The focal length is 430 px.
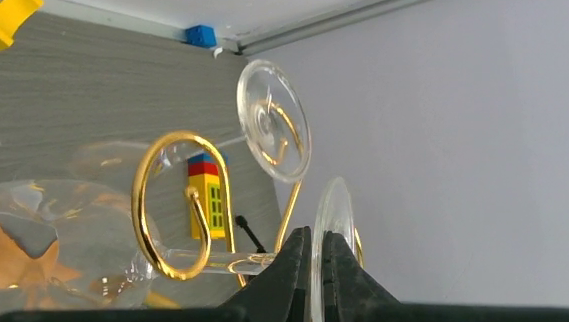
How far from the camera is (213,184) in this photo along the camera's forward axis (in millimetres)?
690

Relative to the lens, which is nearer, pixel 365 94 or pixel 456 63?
pixel 456 63

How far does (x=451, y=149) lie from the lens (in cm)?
80.4

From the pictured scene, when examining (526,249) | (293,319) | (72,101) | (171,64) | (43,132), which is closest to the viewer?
(293,319)

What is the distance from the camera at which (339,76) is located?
880mm

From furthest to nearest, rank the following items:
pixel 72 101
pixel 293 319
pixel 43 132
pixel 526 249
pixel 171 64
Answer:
pixel 526 249
pixel 171 64
pixel 72 101
pixel 43 132
pixel 293 319

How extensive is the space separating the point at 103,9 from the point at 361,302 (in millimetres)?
632

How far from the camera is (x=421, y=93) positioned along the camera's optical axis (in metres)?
0.816

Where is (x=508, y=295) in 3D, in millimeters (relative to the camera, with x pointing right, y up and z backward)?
(433, -260, -787)

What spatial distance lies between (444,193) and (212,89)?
48.0cm

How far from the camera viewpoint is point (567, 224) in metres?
0.732

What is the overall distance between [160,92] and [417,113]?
469mm

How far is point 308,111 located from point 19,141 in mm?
561

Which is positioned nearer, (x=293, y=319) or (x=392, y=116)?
(x=293, y=319)

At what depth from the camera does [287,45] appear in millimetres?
920

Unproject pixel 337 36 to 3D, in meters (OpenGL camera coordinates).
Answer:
(0.109, 0.250, -0.872)

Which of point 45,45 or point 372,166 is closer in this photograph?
point 45,45

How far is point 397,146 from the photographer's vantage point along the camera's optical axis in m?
0.846

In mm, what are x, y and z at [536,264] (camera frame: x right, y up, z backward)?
(472, -193, -760)

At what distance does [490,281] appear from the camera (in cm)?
79.8

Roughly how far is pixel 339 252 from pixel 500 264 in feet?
2.635

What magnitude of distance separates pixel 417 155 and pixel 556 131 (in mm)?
248

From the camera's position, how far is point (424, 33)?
802mm
